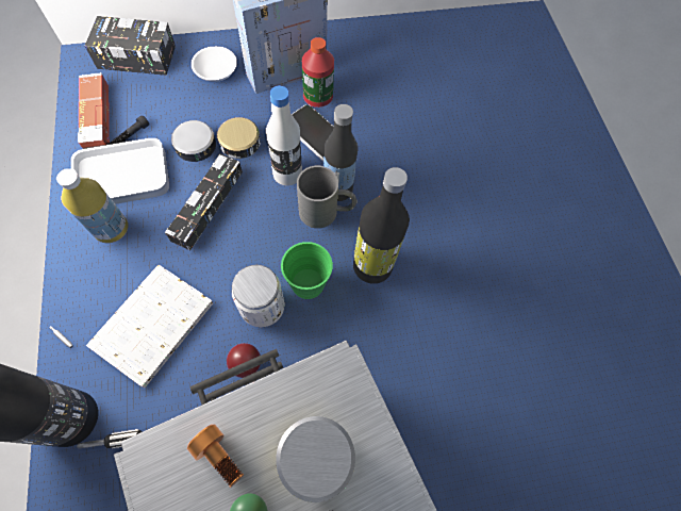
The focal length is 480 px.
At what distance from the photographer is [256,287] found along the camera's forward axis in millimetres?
771

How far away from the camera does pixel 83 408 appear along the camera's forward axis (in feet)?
2.42

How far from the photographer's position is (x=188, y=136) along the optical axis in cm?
97.5

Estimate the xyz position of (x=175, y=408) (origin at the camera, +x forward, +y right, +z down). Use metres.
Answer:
(0.793, -0.274, 0.253)

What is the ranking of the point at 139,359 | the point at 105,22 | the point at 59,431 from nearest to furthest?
the point at 59,431 → the point at 139,359 → the point at 105,22

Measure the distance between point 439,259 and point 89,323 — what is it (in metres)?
0.65

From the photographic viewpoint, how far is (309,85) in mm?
1012

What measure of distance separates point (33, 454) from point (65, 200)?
16.01 inches

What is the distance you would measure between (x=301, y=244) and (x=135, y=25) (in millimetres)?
660

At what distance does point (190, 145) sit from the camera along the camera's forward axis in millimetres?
967

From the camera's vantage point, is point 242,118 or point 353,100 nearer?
point 242,118

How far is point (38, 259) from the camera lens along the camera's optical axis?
1744 millimetres

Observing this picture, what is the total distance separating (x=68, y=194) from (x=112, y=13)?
55.8 cm

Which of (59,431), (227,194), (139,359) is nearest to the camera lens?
(59,431)

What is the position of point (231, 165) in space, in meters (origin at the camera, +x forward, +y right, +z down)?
(0.946, -0.215, -0.177)

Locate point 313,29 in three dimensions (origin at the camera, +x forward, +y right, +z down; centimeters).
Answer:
(98.3, -5.6, -46.4)

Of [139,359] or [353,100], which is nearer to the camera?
[139,359]

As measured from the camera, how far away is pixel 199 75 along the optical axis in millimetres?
1066

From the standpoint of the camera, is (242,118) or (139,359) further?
(242,118)

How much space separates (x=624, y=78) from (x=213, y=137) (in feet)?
6.87

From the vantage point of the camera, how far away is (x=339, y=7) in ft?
3.90

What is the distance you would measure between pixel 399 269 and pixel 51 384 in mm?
590

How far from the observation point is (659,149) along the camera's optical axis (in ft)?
6.78
